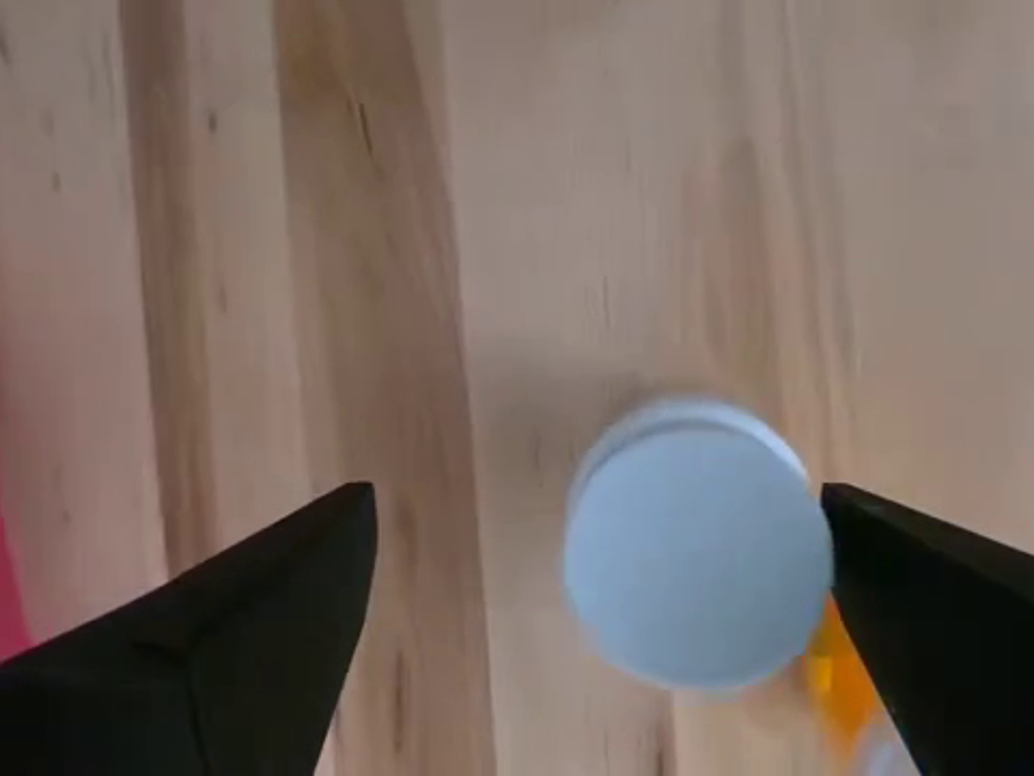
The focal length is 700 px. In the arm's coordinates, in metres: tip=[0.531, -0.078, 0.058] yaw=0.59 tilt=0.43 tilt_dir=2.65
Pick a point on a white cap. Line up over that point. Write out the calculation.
White cap: pixel (699, 537)
Where the gripper would land: (609, 508)
Error right in the picture ~ 0.013 m
Error up in the picture ~ -0.002 m
Picture right, in the arm's axes = (cos(yaw), sin(yaw)) = (cos(0.59), sin(0.59)) = (0.831, 0.556)
Picture up, in the arm's axes = (-sin(yaw), cos(yaw)) = (-0.556, 0.831)
Move = error right * picture right + error up * picture up = 0.013 * (0.831, 0.556) + (-0.002) * (-0.556, 0.831) = (0.012, 0.006) m
Goal = tip + move = (0.531, -0.078) + (0.012, 0.006) = (0.543, -0.072) m
Distance to move = sqrt(0.012**2 + 0.006**2) = 0.013 m
Already lined up (within 0.02 m)? 0.013 < 0.02, so yes
